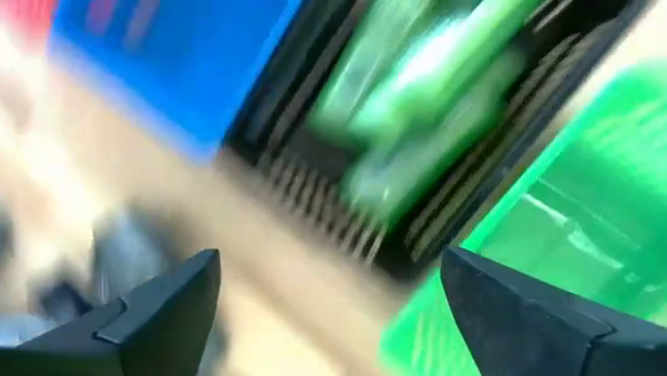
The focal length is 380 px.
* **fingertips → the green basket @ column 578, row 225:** 6.0 inches.
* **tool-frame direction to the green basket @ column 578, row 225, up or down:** Down.
